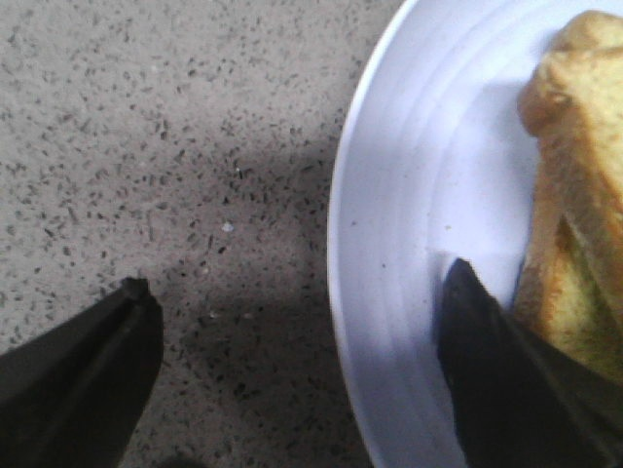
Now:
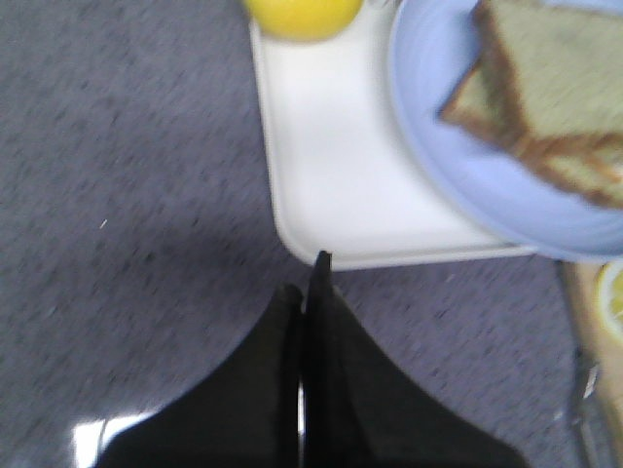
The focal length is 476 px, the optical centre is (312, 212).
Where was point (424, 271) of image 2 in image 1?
out of view
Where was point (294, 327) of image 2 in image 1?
on the gripper
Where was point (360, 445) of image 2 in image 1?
on the gripper
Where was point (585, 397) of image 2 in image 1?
out of view
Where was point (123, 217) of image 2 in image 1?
out of view
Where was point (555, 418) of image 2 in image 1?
out of view
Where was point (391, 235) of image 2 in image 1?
out of view
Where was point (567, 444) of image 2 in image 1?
out of view
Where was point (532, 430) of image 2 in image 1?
out of view
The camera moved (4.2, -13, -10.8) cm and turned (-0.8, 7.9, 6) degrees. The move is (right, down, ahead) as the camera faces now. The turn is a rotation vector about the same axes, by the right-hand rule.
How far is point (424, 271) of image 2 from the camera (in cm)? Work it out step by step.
In image 1: out of view, so can't triangulate
Depth: about 28.5 cm
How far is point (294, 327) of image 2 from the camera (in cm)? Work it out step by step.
In image 1: it moves with the camera, so can't triangulate
Depth: about 10.7 cm
